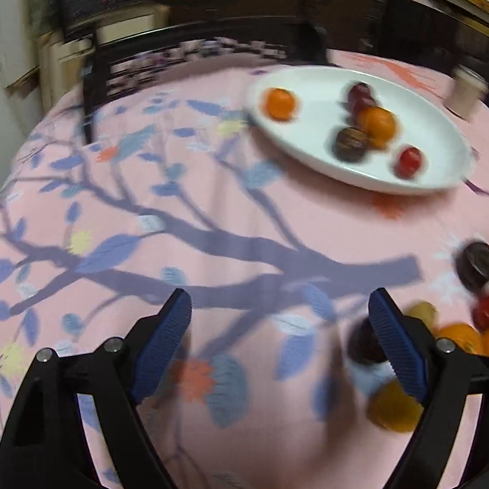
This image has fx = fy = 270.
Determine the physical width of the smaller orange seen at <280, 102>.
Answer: The real-world width of the smaller orange seen at <280, 102> is close to 0.032 m.
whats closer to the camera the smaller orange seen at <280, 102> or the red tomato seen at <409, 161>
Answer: The nearer to the camera, of the smaller orange seen at <280, 102> and the red tomato seen at <409, 161>, is the red tomato.
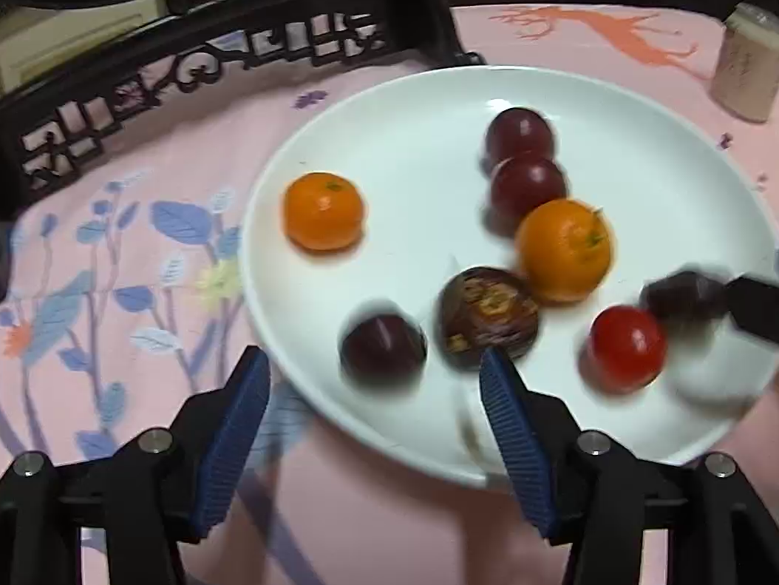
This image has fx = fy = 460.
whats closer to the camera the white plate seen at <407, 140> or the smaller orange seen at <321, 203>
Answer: The nearer to the camera, of the white plate seen at <407, 140> and the smaller orange seen at <321, 203>, is the smaller orange.
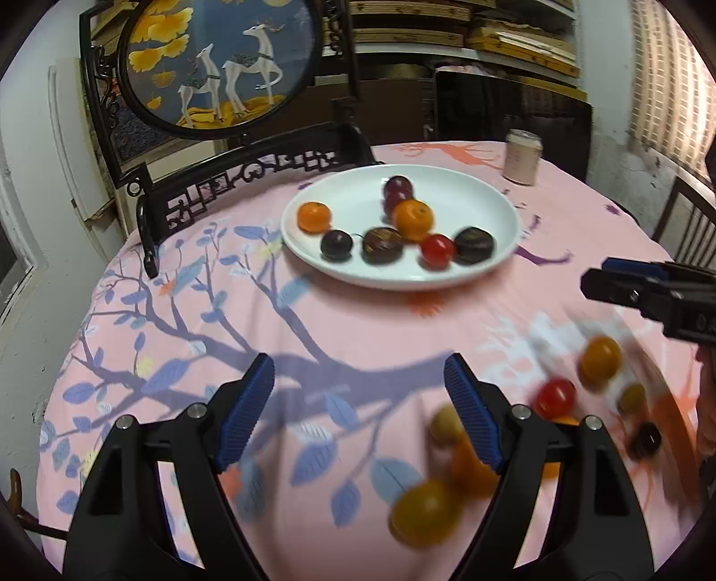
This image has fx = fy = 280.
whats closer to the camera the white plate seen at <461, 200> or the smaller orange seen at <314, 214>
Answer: The nearer to the camera, of the white plate seen at <461, 200> and the smaller orange seen at <314, 214>, is the smaller orange.
